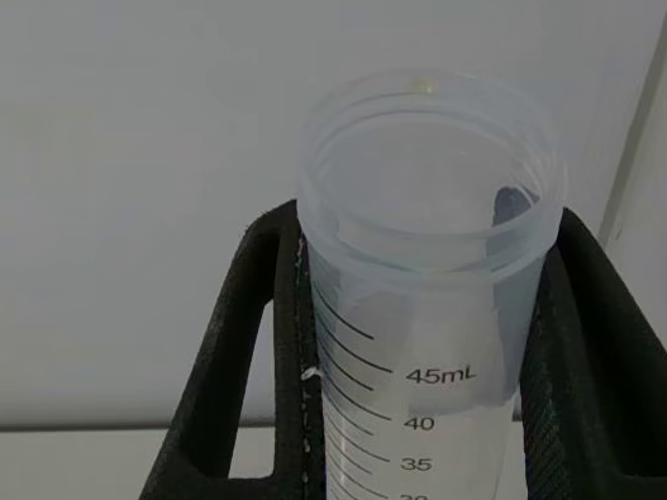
Which is nearest the camera out of the surface at x=67, y=400 and the surface at x=542, y=103?
The surface at x=542, y=103 is closest.
For this image, is the camera closer to the surface at x=304, y=76 or not, when compared with the surface at x=252, y=214? Reply YES or NO.
YES.
Estimate the distance from the camera to the surface at x=295, y=12. Roughly is fine.
Somewhere near 28 centimetres.
Find the distance between the surface at x=96, y=241 and the camera. Roughly is fine.
Depth: 35 centimetres.
What's the 3D distance the surface at x=542, y=103 to the surface at x=85, y=160? Roughly is fine.
Roughly 18 centimetres in a straight line.
